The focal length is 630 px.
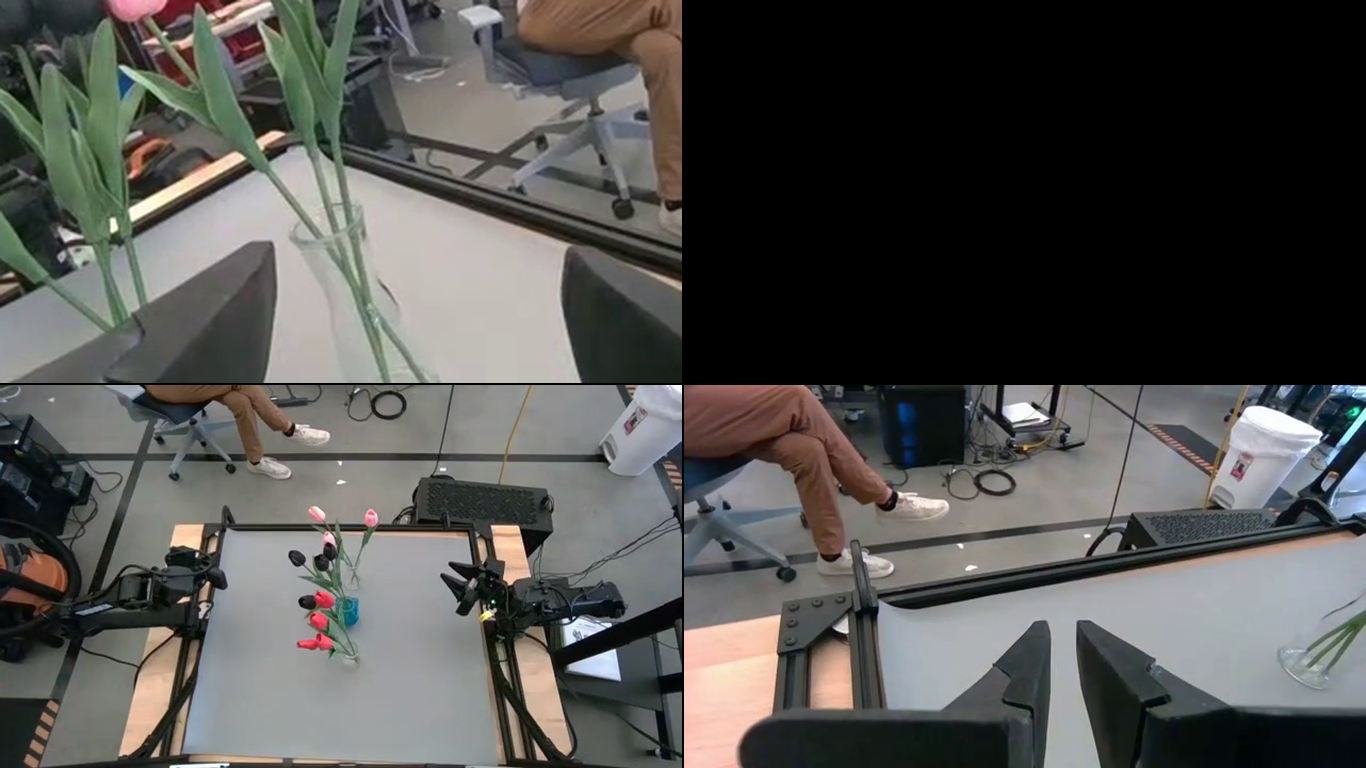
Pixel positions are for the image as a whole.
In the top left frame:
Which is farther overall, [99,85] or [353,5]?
[99,85]

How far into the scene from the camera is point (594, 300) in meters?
0.092

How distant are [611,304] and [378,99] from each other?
250.6 cm

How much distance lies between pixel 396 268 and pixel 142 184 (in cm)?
154.8

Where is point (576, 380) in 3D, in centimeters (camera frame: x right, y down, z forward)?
(14.4, 11.5, 38.0)

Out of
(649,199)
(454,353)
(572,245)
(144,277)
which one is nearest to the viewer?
(454,353)

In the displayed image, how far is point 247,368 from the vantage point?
0.290 feet

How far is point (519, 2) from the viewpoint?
67.71 inches

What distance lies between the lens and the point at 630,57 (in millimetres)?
1606

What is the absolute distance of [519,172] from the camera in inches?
87.73

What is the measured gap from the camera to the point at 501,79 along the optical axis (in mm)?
1846

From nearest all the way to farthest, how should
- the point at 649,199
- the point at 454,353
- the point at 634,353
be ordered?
the point at 634,353
the point at 454,353
the point at 649,199

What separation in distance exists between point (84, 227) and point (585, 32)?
5.148 feet

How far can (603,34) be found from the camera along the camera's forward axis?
1594 millimetres

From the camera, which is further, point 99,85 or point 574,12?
point 574,12

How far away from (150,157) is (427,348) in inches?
67.93

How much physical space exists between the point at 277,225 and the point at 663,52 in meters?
1.250

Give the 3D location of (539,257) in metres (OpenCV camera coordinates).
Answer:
(0.158, 0.053, 0.493)

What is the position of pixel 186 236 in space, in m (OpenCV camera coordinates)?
(-0.182, 0.053, 0.752)

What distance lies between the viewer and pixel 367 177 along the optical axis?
0.740m

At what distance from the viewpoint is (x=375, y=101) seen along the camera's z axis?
8.339ft

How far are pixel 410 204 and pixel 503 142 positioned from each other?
206.9cm

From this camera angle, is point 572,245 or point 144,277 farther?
point 144,277
